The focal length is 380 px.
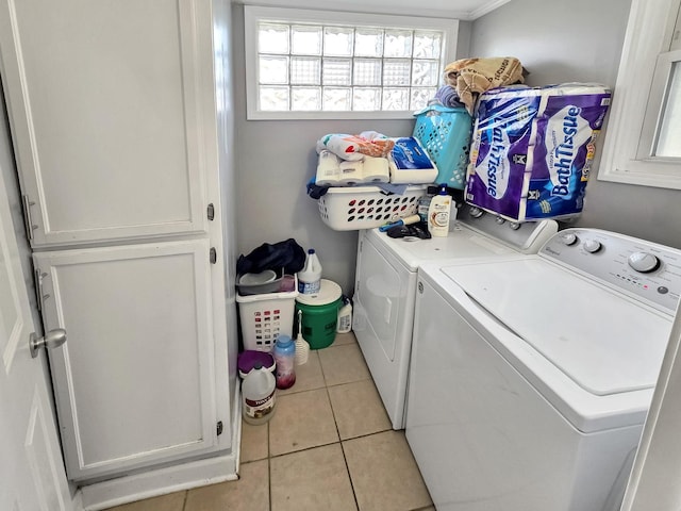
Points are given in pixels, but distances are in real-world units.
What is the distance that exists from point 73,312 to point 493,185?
175cm

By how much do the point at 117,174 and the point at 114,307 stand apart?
43 centimetres

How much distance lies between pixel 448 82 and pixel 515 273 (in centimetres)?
118

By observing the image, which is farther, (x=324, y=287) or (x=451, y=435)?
(x=324, y=287)

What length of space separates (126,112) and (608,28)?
1.74 meters

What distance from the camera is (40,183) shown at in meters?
1.08

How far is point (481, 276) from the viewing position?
138 cm

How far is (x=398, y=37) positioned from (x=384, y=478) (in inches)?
96.3

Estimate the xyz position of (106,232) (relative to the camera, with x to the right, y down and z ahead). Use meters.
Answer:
(-0.72, -0.07, 1.17)

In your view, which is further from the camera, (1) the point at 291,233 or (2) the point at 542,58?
(1) the point at 291,233

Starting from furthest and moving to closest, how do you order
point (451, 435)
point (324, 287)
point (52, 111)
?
point (324, 287) → point (451, 435) → point (52, 111)

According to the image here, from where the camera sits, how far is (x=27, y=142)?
1029mm

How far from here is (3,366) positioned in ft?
2.01

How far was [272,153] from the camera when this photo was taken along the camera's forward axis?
2.33 meters

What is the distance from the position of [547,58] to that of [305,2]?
1313 millimetres

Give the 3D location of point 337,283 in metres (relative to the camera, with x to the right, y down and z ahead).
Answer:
(-0.02, 0.20, 2.70)

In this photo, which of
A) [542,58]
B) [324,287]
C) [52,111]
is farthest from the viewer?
[324,287]

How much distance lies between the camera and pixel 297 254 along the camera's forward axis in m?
2.38

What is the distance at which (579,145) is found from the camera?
59.4 inches

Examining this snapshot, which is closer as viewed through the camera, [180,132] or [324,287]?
[180,132]

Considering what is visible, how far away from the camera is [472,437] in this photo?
1.15 metres

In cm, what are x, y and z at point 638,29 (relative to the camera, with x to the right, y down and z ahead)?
(105, -80, 134)

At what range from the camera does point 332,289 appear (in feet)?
8.15
